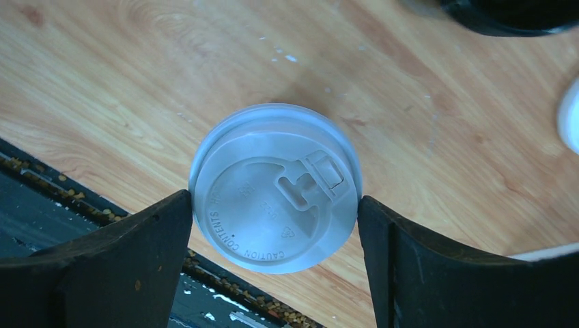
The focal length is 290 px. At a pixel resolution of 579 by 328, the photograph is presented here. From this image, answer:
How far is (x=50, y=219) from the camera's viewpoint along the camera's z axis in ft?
0.96

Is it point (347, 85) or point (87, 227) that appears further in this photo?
point (87, 227)

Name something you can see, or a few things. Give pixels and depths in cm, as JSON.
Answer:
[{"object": "white lid", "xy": [274, 188], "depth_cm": 13.3}]

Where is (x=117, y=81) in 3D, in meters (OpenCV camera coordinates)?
(-0.139, -0.066, 0.238)

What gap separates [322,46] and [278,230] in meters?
0.15

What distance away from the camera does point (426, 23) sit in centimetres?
21.9

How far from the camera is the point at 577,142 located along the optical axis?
239 millimetres

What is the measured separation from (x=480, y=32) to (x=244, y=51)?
0.18 meters

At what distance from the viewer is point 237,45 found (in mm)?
226

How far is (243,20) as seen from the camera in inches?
8.65

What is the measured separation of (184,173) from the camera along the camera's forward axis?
27.0 cm

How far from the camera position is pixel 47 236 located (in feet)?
0.98

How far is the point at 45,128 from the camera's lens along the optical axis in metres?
0.26

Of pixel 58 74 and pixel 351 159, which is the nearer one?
pixel 351 159

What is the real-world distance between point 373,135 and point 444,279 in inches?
7.86

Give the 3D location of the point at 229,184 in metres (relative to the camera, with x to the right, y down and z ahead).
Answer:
(-0.026, 0.010, 0.133)

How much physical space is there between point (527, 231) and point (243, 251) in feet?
0.99

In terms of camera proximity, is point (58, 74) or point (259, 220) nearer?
point (259, 220)
